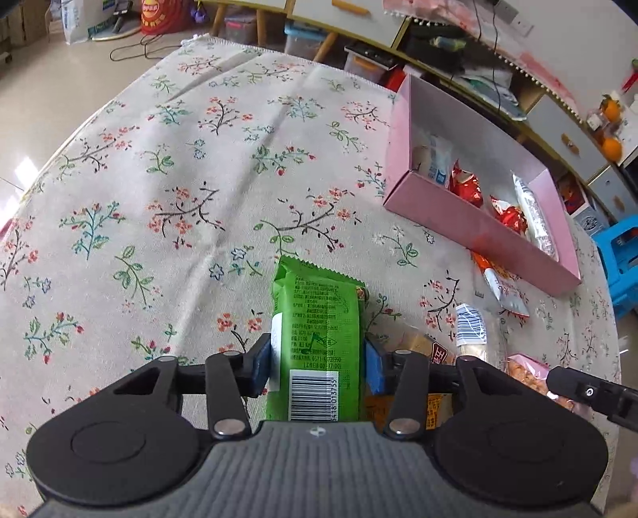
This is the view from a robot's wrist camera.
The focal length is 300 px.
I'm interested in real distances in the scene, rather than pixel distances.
Give me the direct distance from pixel (380, 391) to pixel (467, 97). Roughly 109.6 centimetres.
what depth is pixel (380, 391) at Roughly 10.0 centimetres.
Is pixel (513, 127) out past 200 centimetres from the camera? No.
I want to know how far pixel (254, 389) is from the camera. Roughly 9.7 centimetres.
